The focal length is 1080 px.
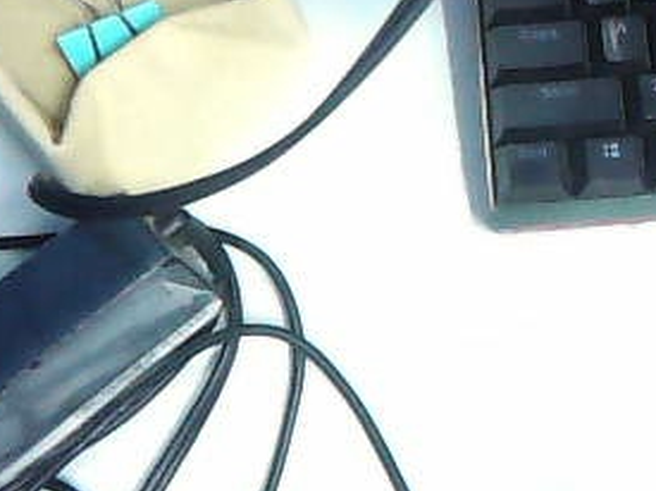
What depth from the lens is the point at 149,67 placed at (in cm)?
34.6

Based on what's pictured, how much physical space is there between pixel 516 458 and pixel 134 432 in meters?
0.120

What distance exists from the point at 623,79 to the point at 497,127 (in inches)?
1.67

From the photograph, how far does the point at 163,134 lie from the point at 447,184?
92mm

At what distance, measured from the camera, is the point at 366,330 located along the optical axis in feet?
1.155

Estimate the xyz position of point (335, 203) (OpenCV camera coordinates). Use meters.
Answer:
(0.002, -0.014, 0.361)

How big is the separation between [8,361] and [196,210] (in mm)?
82

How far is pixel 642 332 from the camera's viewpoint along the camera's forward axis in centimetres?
34.1

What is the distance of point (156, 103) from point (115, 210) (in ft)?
0.191

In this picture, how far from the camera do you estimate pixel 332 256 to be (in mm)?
358

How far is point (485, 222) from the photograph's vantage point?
1.162 feet

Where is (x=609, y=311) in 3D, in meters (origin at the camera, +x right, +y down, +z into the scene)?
(0.091, 0.022, 0.344)

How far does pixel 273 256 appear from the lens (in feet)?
1.182

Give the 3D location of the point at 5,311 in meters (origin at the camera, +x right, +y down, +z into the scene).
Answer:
(-0.087, 0.018, 0.316)

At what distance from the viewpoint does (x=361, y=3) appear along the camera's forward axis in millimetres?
374

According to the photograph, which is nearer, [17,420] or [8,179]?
[17,420]

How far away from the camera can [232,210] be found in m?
0.365

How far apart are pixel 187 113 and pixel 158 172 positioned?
21 mm

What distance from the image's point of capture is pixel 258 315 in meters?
0.356
